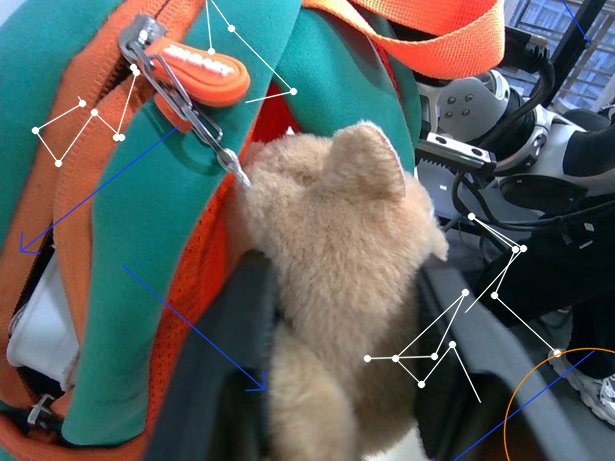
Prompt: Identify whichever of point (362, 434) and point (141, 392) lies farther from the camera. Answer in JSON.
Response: {"result": "point (141, 392)"}

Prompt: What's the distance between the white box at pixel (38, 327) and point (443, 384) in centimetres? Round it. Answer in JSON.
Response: {"result_cm": 10}

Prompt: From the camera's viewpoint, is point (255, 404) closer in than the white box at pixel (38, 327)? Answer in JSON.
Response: {"result": true}

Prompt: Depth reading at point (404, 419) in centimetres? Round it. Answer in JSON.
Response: {"result_cm": 8}

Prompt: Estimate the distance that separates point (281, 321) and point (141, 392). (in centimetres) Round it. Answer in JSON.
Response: {"result_cm": 5}

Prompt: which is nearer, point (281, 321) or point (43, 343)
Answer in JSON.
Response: {"result": "point (281, 321)"}

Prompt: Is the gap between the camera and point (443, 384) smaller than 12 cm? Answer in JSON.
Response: {"result": true}

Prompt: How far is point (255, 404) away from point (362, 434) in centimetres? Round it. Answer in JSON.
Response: {"result_cm": 3}

